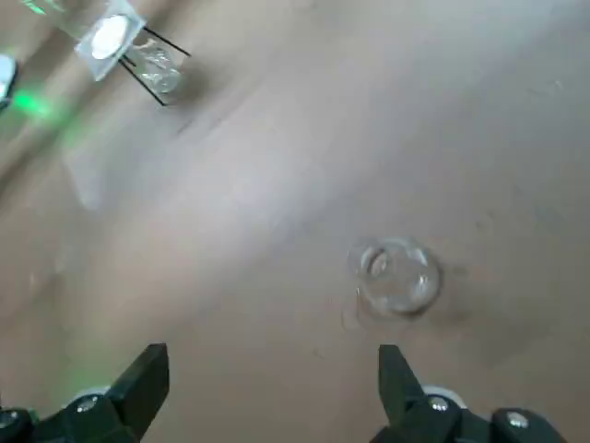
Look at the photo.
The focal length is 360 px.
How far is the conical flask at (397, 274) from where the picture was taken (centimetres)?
43.4 cm.

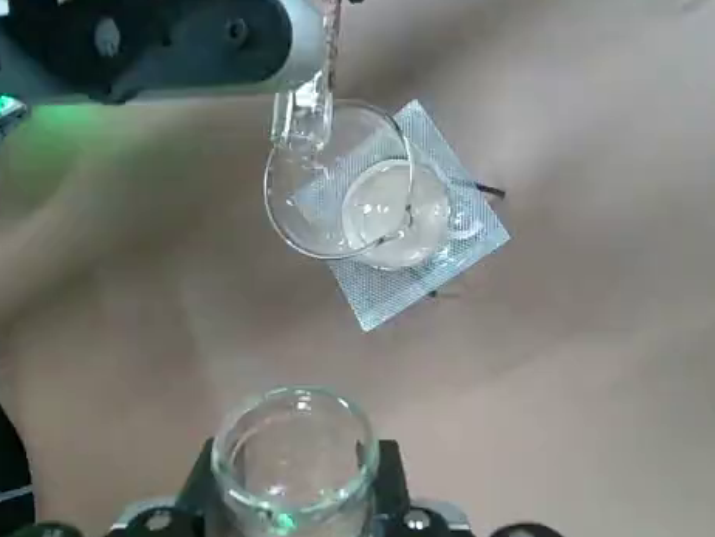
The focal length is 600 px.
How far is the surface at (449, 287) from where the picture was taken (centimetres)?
55.9 cm.

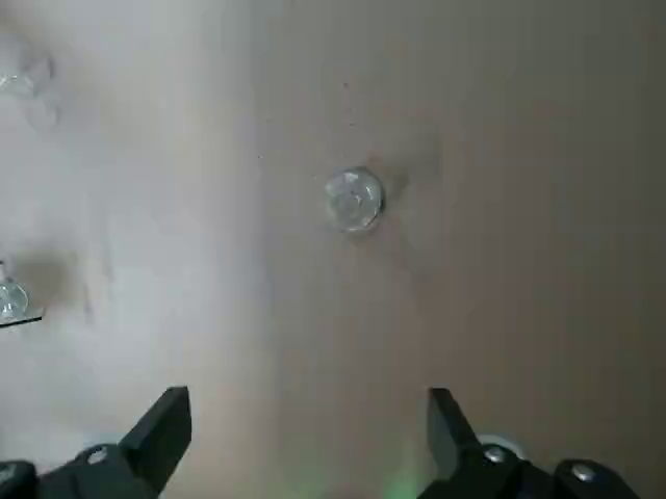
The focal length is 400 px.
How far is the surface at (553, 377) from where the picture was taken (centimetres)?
61.5 cm.

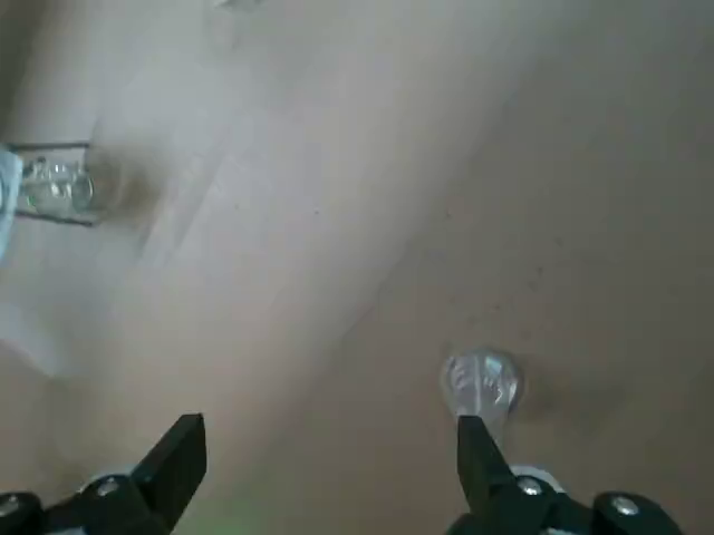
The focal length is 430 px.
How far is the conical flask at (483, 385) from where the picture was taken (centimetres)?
50.8 cm.

